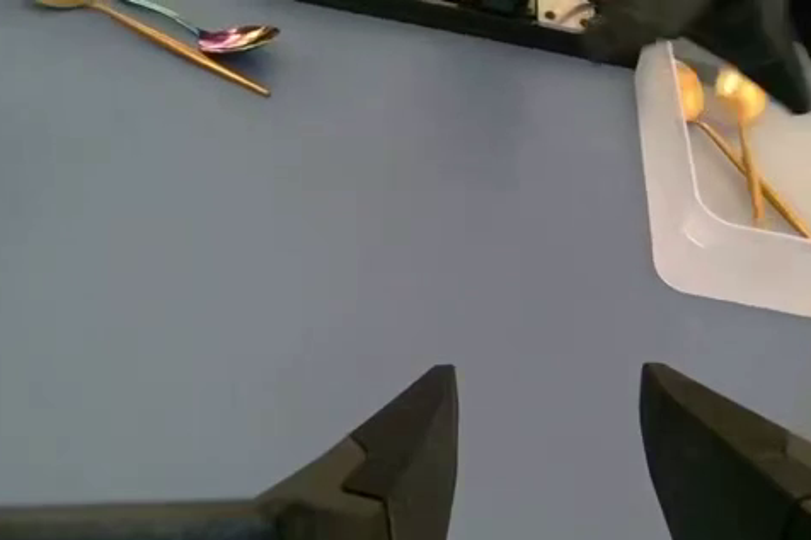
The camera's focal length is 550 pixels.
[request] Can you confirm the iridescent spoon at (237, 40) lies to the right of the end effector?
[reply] No
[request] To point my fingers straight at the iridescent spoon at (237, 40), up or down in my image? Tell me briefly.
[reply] Nudge it up.
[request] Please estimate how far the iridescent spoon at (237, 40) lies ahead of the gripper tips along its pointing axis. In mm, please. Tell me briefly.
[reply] About 311 mm, forward only.
